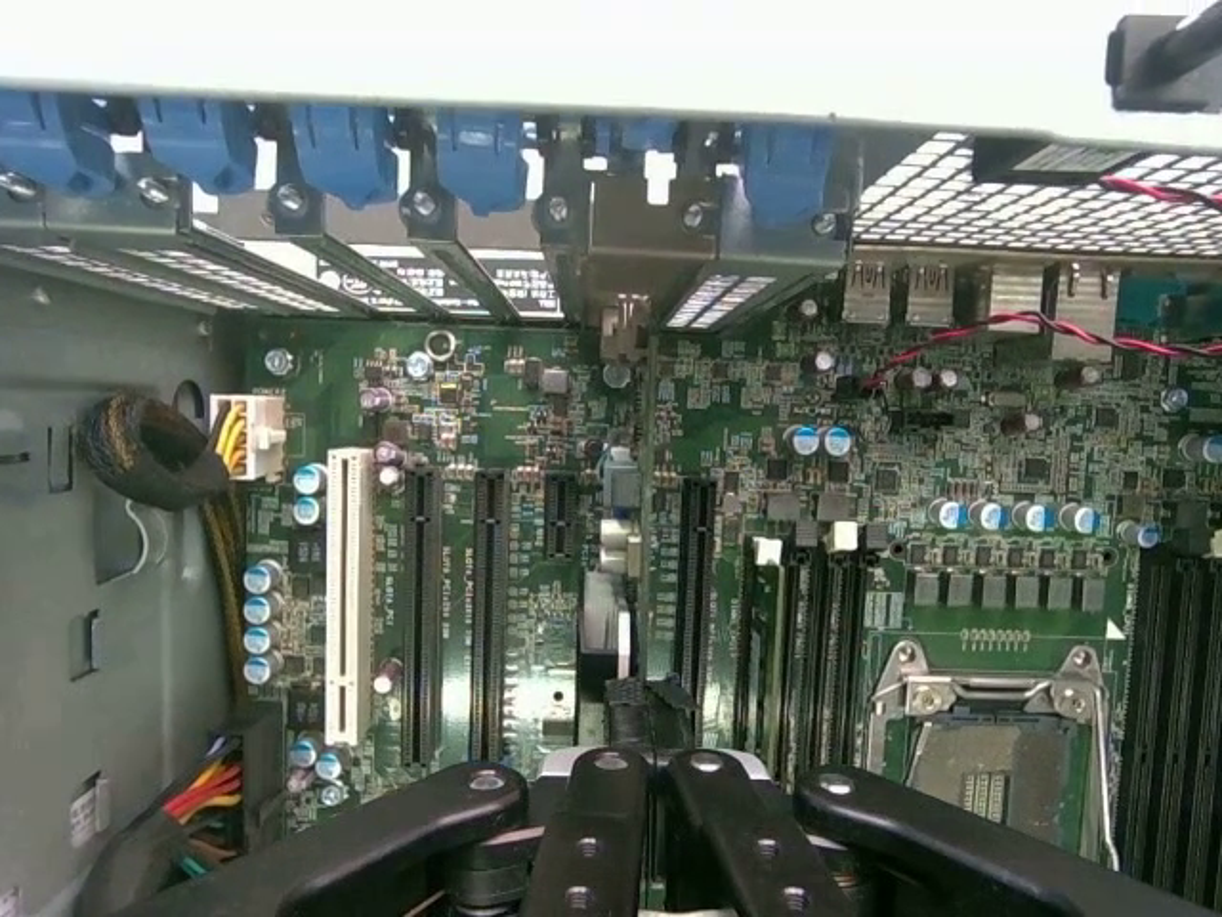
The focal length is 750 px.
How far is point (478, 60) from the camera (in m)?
0.07
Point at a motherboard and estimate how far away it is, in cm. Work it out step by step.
Location: (875, 568)
Opposite edges: (249, 551), (1136, 589)
Size in pixels = sqrt((1136 - 249)**2 + (589 - 551)**2) = 888 px
Physical size ~ 27.3 cm
Distance = focal length * physical size / size in pixels = 750 * 27.3 / 888 = 23.1 cm
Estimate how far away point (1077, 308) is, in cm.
19.6
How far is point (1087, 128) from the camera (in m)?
0.07
